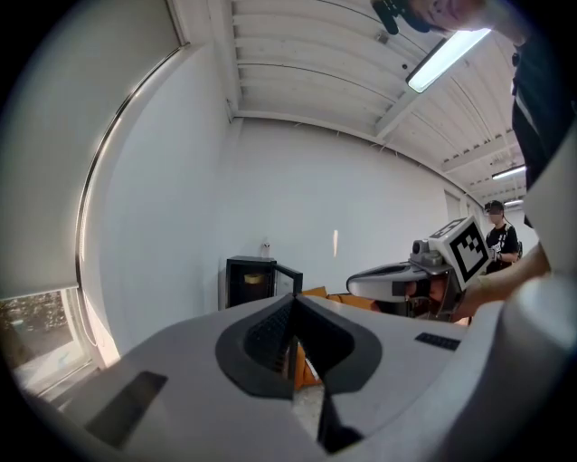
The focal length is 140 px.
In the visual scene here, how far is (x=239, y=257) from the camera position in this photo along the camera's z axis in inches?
44.19

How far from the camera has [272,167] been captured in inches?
57.78

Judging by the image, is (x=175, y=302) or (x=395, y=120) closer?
(x=175, y=302)

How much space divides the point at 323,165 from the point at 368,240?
1089mm

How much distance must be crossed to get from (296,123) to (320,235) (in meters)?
1.522

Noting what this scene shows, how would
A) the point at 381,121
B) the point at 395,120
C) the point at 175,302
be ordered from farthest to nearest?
the point at 381,121
the point at 395,120
the point at 175,302

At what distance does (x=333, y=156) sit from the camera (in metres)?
1.592

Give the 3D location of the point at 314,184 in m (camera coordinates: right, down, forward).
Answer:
(0.298, -0.541, 1.515)

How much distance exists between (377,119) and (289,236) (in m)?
2.017

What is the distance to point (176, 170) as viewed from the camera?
2.336 feet

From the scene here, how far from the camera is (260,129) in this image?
1.494 metres

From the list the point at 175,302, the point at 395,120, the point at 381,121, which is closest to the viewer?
the point at 175,302

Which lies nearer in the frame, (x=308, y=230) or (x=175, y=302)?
(x=175, y=302)

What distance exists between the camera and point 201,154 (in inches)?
38.05

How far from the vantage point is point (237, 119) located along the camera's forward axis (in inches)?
56.25

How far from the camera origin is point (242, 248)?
1.340 metres

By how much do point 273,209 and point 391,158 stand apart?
2099 mm

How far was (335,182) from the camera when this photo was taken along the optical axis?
1556mm

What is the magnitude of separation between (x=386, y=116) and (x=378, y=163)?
2.245ft

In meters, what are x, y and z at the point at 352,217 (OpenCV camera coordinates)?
(0.765, -0.157, 1.541)

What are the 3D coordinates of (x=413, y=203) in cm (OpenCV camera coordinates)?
(204.3, -44.5, 173.1)

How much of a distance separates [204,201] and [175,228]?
0.467 m

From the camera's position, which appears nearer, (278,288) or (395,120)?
(278,288)
